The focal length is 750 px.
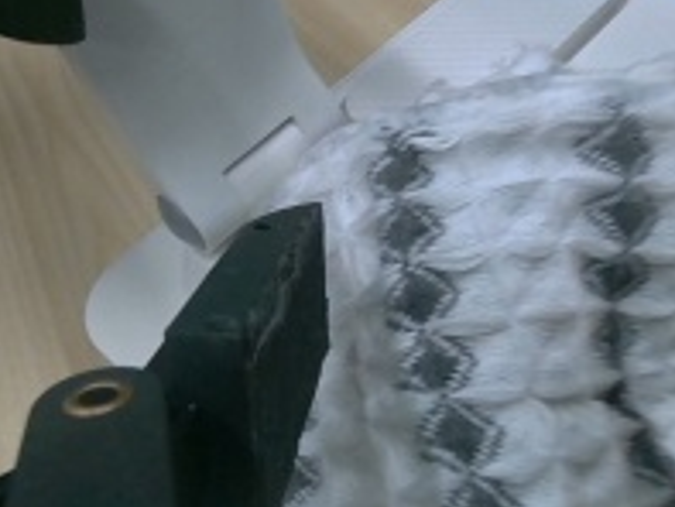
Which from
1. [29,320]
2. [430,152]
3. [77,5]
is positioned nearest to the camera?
[77,5]

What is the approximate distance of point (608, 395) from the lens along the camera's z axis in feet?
0.350

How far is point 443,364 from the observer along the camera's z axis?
0.334 ft

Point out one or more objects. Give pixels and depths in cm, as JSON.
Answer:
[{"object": "cloth", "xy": [529, 313], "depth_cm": 10.4}]

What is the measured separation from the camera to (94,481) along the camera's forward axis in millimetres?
58

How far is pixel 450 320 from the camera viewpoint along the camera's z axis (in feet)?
0.342

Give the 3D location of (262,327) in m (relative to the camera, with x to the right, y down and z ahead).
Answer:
(-0.007, 0.007, 0.072)

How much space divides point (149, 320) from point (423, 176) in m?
0.074

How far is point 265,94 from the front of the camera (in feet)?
0.457

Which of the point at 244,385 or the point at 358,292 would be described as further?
the point at 358,292

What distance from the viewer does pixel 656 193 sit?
111 mm

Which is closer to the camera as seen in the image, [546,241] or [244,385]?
[244,385]

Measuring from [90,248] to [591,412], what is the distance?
0.466ft

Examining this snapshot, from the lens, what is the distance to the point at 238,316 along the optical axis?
0.072 m

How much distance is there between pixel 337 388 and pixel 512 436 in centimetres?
2.4

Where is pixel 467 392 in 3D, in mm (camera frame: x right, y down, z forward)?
(18, 19, 100)

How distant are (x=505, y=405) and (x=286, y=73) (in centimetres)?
7.5

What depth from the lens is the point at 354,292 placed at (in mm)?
100
